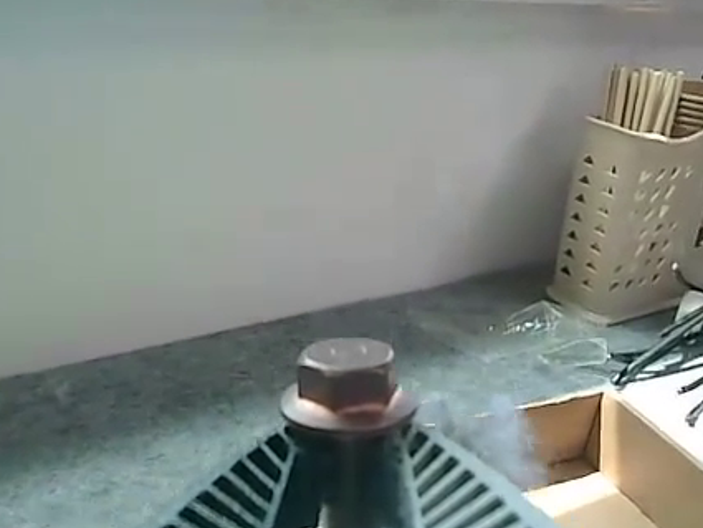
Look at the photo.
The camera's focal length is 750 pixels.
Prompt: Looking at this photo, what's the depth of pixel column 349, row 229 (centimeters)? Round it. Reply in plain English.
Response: Pixel column 349, row 229 appears at a camera distance of 57 centimetres.

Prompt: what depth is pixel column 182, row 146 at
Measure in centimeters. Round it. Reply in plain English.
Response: Pixel column 182, row 146 appears at a camera distance of 48 centimetres.

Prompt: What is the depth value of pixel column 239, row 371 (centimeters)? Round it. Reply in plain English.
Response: The distance between the lens and pixel column 239, row 371 is 50 centimetres.

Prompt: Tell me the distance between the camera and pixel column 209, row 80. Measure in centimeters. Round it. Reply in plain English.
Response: The distance between the camera and pixel column 209, row 80 comes out to 47 centimetres.

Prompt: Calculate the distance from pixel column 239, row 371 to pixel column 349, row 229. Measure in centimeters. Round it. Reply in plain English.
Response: The distance from pixel column 239, row 371 to pixel column 349, row 229 is 14 centimetres.

